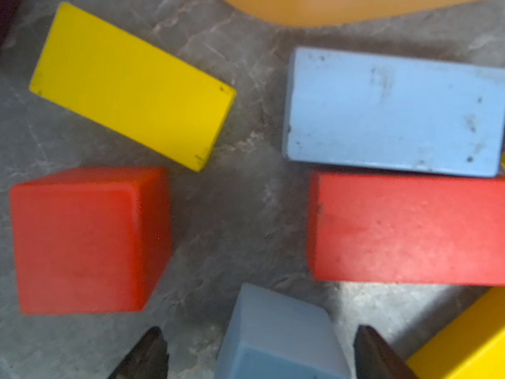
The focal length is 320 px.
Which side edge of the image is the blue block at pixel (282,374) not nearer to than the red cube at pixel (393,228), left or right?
right

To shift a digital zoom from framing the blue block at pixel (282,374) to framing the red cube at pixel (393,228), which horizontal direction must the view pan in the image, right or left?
right

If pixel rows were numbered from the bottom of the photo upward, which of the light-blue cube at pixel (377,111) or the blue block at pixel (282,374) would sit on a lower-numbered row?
the blue block

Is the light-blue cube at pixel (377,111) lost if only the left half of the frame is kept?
yes

